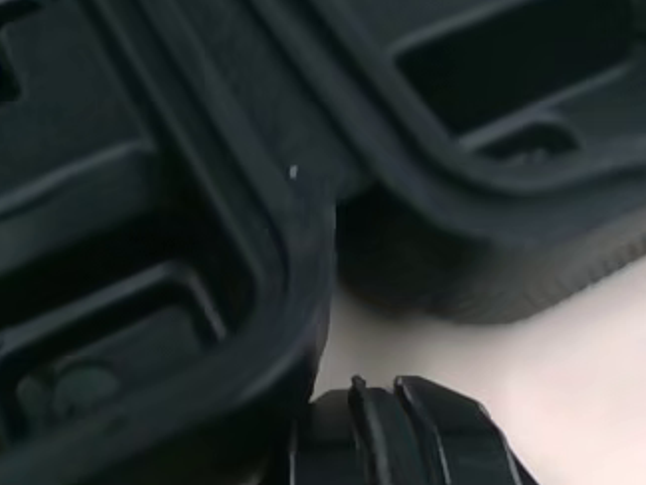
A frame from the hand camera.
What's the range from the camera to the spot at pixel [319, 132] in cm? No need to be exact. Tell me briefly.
9 centimeters, roughly.
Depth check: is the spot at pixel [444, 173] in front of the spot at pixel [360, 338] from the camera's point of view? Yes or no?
yes
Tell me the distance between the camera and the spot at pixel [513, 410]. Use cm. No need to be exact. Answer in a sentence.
The spot at pixel [513, 410] sits about 10 centimeters away.
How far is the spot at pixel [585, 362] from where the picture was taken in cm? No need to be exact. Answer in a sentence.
That's 10 centimeters.
